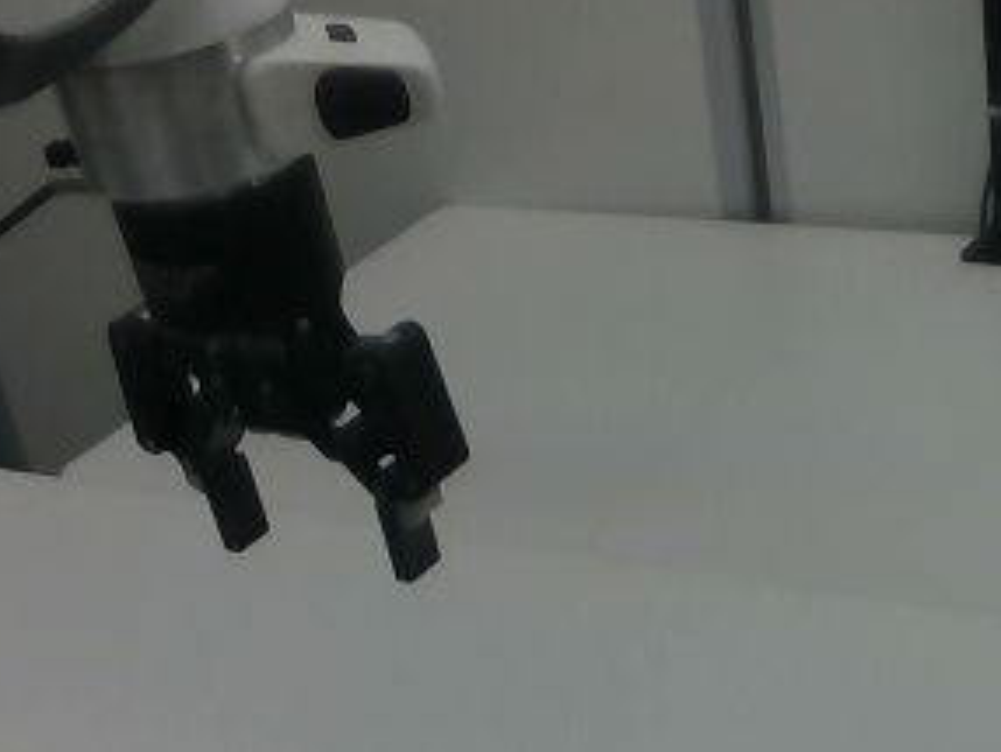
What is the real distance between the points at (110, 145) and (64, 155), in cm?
3.6
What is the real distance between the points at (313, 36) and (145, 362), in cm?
15.8
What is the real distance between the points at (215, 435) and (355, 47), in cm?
17.2
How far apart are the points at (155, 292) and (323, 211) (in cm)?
6.8
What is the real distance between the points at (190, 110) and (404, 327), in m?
0.109
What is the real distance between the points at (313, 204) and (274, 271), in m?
0.030
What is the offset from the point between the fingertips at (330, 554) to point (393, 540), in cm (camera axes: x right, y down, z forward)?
3.2, -0.3, -4.2
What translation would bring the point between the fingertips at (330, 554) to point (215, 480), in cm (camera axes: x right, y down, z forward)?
-4.7, -3.0, -0.2
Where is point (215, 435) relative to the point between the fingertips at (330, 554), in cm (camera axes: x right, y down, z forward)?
-4.1, -4.5, -2.6
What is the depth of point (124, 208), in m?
0.776
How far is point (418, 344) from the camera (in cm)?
78.4
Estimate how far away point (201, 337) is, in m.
0.774
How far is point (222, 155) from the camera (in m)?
0.732
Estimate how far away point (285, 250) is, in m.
0.764
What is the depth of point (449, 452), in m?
0.803
